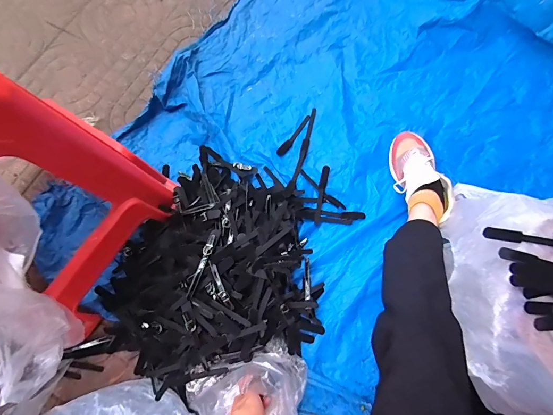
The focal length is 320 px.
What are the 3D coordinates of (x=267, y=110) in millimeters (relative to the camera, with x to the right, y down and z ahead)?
(-24, -258, 841)

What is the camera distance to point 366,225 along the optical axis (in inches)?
28.65

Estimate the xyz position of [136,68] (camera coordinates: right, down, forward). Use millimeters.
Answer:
(-400, -395, 891)

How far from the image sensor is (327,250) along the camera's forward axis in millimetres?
722

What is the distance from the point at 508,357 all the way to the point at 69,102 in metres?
1.095

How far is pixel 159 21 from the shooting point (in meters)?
0.928

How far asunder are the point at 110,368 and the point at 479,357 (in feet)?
2.256

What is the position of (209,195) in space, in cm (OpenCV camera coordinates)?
(-14.7, -2.6, 69.0)

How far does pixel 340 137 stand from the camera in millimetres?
787

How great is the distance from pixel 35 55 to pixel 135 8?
31.6 centimetres

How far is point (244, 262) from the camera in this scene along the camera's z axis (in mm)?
626

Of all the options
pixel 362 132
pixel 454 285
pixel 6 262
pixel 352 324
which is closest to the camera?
pixel 6 262

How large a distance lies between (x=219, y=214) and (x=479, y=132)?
0.696m

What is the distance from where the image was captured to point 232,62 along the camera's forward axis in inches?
34.62

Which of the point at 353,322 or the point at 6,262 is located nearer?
the point at 6,262

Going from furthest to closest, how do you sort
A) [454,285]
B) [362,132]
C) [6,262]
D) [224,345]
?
[362,132]
[224,345]
[454,285]
[6,262]

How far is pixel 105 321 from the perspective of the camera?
0.699 metres

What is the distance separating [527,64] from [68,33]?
1.297 m

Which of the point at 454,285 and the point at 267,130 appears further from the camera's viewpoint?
the point at 267,130

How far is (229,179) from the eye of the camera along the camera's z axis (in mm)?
761

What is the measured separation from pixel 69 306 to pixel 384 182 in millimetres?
717

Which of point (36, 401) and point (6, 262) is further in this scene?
point (36, 401)

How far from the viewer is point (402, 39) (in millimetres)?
882
